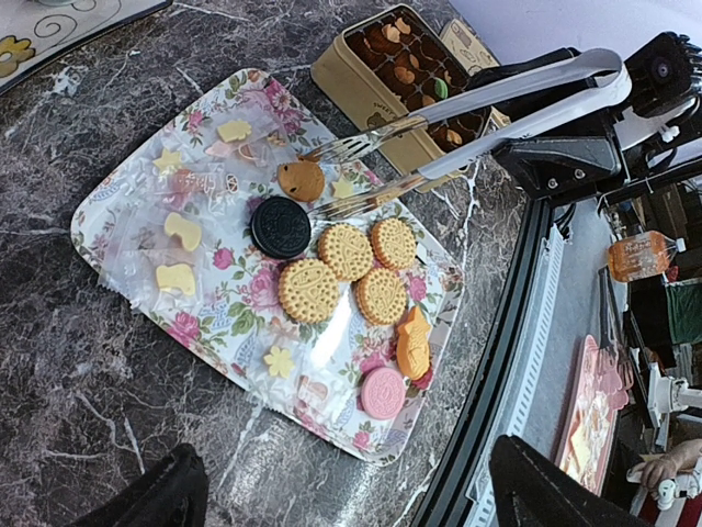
1. Which way should I slide the crop box to centre the floral tray at x=242, y=307, right or left?
left
2. If the image were mirrored left to right before planning, on which side, left or right, would the floral tray at x=242, y=307 appear?
right
